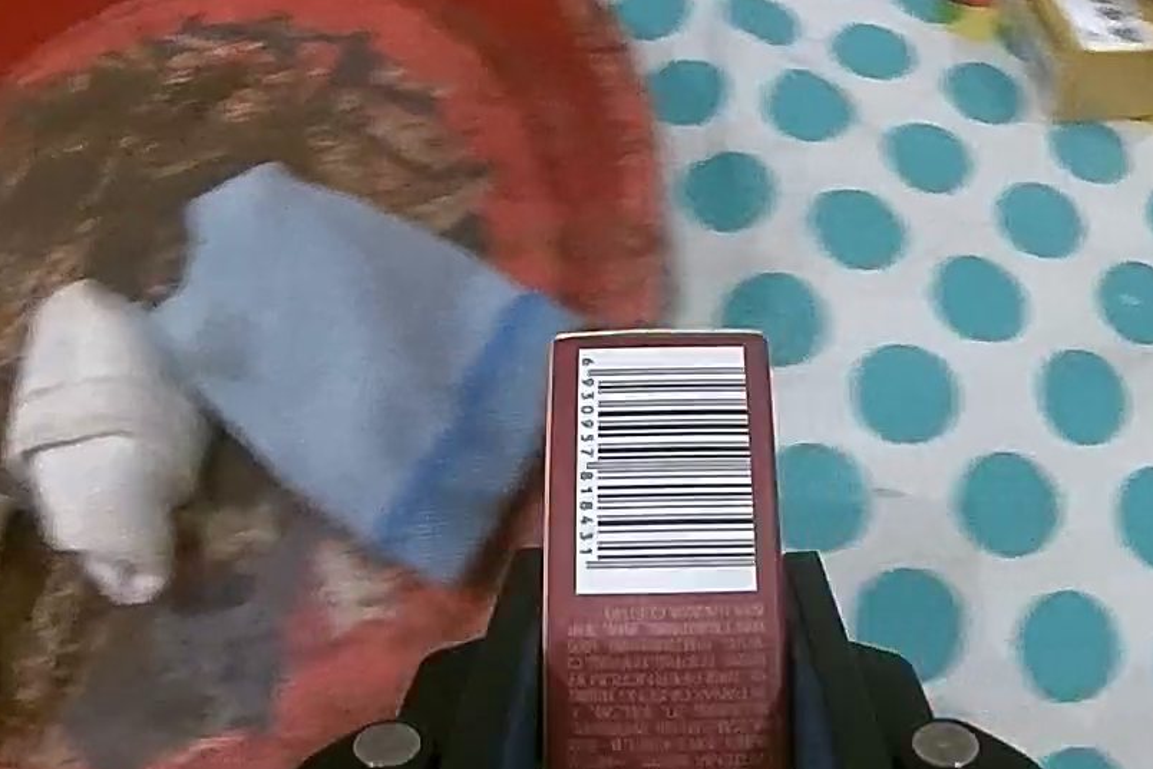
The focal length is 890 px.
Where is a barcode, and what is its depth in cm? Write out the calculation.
Location: (667, 521)
Opposite edges: (666, 346), (666, 593)
Size in the image = 593 - 346 = 247 px
Real size ~ 2.9 cm
Depth = focal length * real size / size in the image = 890 * 2.9 / 247 = 10.4 cm
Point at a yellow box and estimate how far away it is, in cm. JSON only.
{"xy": [1097, 49], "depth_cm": 20.5}
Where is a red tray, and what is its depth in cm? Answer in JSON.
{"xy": [380, 36], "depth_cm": 25.2}
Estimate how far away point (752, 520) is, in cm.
9.9
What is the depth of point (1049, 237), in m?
0.211
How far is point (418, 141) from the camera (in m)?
0.231
